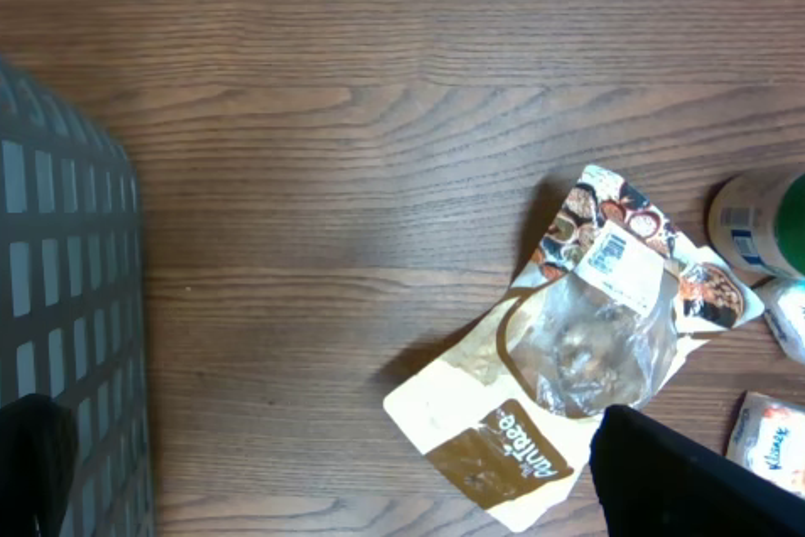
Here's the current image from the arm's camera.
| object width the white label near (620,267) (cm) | 4.9 |
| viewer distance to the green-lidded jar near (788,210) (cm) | 29.2 |
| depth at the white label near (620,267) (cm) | 32.0 |
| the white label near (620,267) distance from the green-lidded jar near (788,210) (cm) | 8.8 |
